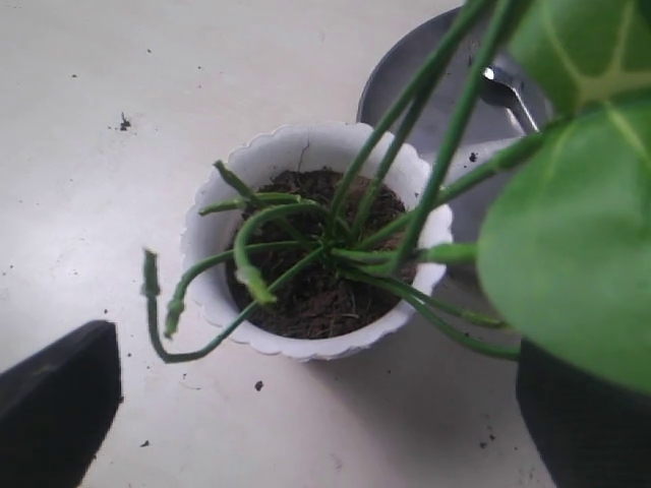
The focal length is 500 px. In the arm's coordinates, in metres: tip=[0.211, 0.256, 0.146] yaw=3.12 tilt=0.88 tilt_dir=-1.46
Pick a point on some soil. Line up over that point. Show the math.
Soil: at (319, 305)
Where the gripper would land: (366, 440)
Error right in the image ≈ -0.017 m
Error up in the image ≈ 0.056 m
Image right, in the arm's axes = (cos(yaw), sin(yaw)) = (cos(3.12), sin(3.12)) = (-1.000, 0.022)
Image up, in the arm's axes = (-sin(yaw), cos(yaw)) = (-0.022, -1.000)
Move = error right × image right + error up × image up = -0.017 × (-1.000, 0.022) + 0.056 × (-0.022, -1.000) = (0.016, -0.056) m
Goal = tip + move = (0.211, 0.256) + (0.016, -0.056) = (0.227, 0.200) m
Length of the move = √(0.016² + (-0.056)²) = 0.058 m
Lined up before moving (within 0.02 m)? 0.058 ≥ 0.02, so no
